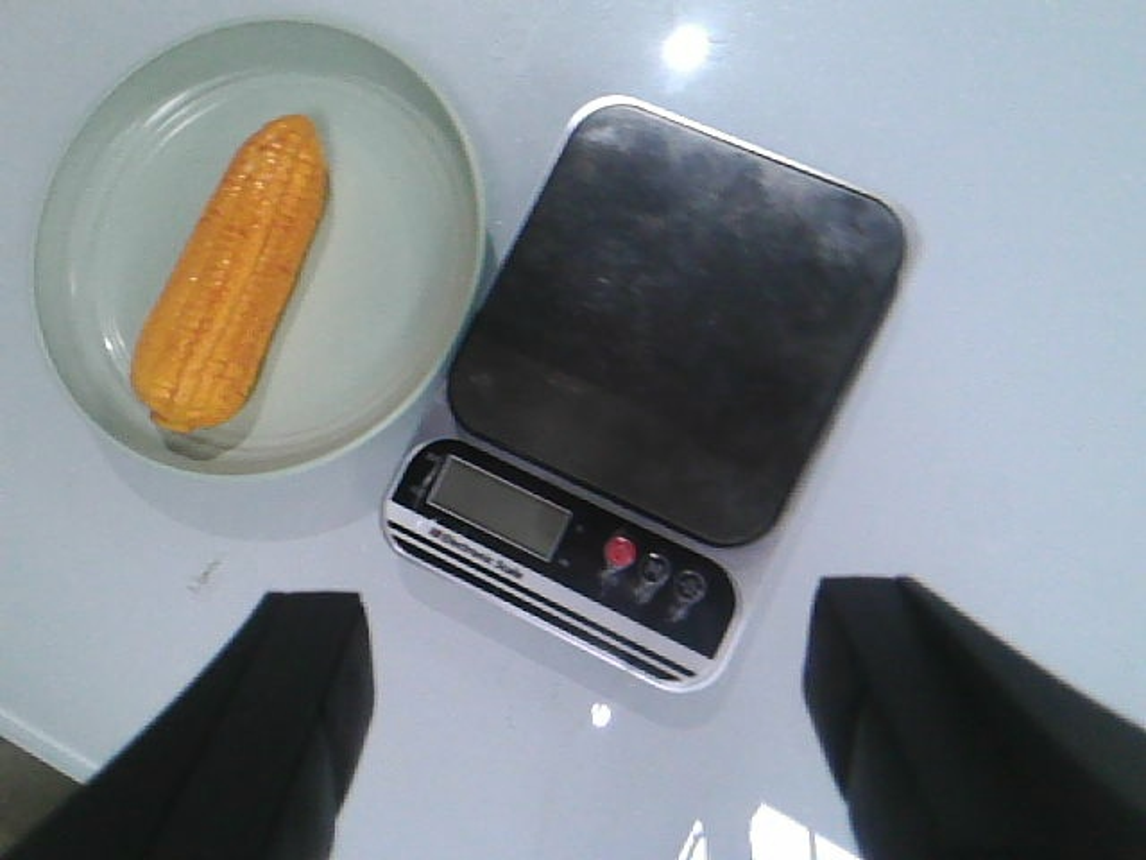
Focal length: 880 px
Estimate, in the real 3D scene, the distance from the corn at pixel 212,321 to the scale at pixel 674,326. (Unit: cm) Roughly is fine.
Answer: Close to 18 cm.
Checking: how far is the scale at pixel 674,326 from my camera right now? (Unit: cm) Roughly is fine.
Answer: Approximately 33 cm.
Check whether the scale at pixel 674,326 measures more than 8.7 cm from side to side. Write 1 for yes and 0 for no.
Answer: 1
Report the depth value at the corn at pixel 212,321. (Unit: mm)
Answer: Maybe 346 mm.
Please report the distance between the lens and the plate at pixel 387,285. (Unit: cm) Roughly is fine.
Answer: I'd say 38 cm.
